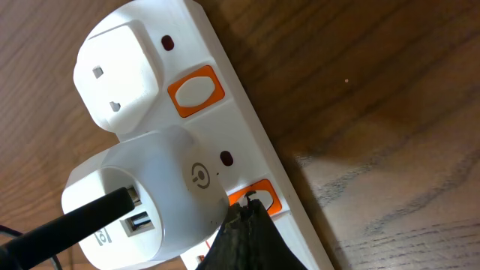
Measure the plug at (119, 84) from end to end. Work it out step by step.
Real size ≈ 4.4 cm
Edges: (94, 36), (139, 121)
Apparent size = sqrt((139 - 94)^2 + (121 - 36)^2) = 96 px
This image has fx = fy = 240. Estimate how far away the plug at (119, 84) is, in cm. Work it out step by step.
Depth = focal length * real size / apparent size = 240 * 4.4 / 96 = 11.0 cm
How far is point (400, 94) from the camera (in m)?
0.095
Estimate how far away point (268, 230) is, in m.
0.070
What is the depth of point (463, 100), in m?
0.088
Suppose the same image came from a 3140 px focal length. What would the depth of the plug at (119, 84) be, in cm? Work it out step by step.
Depth = focal length * real size / apparent size = 3140 * 4.4 / 96 = 143.9 cm
